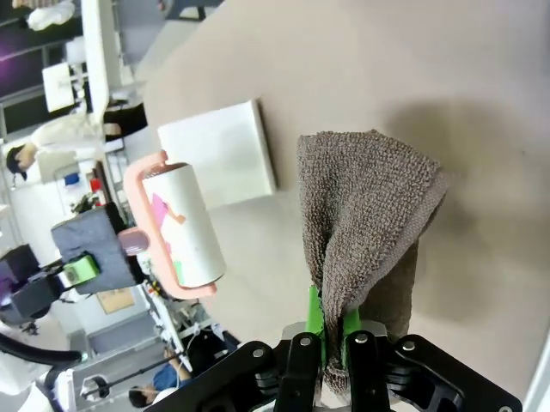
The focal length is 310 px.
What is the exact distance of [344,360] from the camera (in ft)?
0.326

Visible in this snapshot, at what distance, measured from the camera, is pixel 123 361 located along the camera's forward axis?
154.22 inches

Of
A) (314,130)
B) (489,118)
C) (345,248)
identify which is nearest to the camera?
(345,248)

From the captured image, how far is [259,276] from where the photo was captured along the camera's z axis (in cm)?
45.5

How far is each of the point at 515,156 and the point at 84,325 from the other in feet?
18.548

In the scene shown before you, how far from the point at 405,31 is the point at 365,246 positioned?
0.159 meters

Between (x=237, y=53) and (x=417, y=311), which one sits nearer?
(x=417, y=311)

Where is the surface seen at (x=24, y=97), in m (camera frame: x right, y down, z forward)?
(-3.514, -1.689, 3.259)

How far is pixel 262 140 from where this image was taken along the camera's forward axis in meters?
0.321

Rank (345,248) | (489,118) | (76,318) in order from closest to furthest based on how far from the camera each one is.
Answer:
(345,248), (489,118), (76,318)

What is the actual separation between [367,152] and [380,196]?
17mm

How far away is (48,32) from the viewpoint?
3.024m

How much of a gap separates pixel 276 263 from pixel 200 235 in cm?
17.4

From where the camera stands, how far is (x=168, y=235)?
243mm

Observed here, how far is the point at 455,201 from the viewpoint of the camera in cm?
18.4

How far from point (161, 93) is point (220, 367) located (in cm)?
58.3

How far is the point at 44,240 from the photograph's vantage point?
3879 millimetres

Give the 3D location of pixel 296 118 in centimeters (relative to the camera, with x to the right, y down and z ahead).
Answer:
(2.5, -9.1, 28.6)

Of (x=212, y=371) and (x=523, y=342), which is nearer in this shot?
(x=212, y=371)

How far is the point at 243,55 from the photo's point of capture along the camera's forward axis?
0.317 metres

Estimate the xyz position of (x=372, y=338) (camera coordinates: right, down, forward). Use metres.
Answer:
(0.033, 0.040, 0.093)

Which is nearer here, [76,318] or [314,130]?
[314,130]

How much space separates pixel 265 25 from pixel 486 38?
0.697 ft
